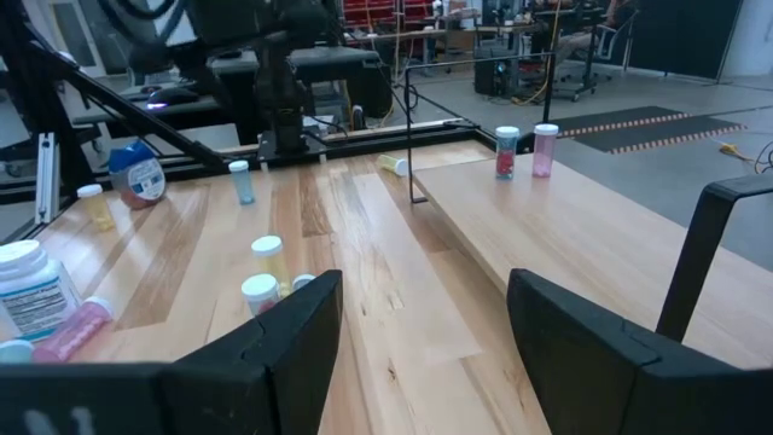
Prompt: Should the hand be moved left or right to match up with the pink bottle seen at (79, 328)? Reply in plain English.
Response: The pink bottle seen at (79, 328) is positioned to the gripper's left.

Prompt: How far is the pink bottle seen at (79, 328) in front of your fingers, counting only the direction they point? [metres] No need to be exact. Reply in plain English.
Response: In the gripper's forward direction, the gap from the tips to the pink bottle seen at (79, 328) measures 0.19 metres.

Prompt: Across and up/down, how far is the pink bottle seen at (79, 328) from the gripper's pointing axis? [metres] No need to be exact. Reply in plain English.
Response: The alignment correction needed for the pink bottle seen at (79, 328) in the tool frame is 0.29 metres to the left and 0.16 metres down.

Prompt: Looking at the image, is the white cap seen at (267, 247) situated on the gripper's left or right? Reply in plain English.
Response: Relative to the gripper, the white cap seen at (267, 247) is on the left.

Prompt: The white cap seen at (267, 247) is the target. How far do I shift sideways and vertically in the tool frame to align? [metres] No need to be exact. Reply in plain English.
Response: To center the white cap seen at (267, 247) on the tool axis, the gripper moves 0.12 metres to the left and 0.09 metres down.

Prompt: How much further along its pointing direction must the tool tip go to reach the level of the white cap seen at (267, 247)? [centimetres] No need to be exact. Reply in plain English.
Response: The remaining forward travel before the fingers are even with the white cap seen at (267, 247) is 22 centimetres.

